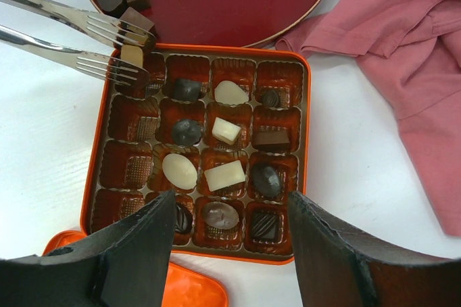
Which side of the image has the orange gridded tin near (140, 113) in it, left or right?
left

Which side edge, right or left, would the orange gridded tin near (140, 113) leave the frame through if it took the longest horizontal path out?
right

